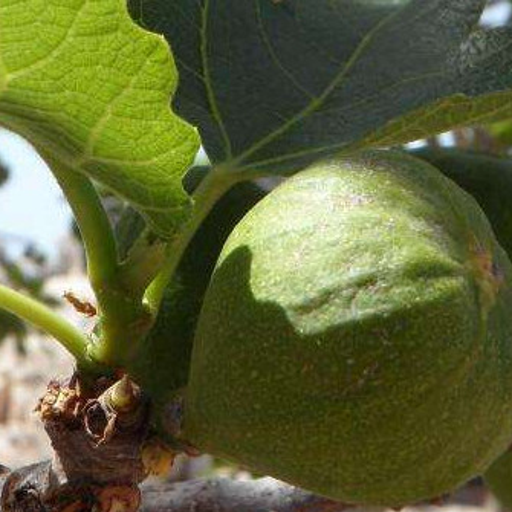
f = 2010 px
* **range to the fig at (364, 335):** 27 centimetres.
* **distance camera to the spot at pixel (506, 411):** 28 centimetres.
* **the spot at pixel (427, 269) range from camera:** 27 centimetres.
